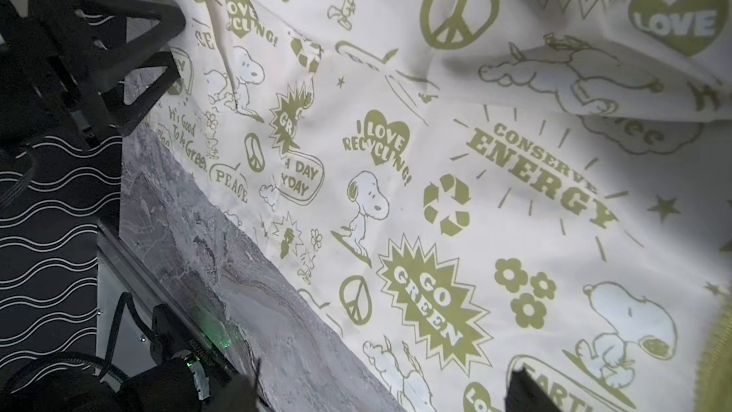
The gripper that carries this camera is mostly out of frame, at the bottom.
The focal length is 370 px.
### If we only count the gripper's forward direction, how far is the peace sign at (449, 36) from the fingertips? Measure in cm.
The peace sign at (449, 36): 9.5 cm.

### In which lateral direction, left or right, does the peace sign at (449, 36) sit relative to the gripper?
Right, no doubt.

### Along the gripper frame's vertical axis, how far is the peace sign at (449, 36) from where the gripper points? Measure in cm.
The gripper should go 7.1 cm up.

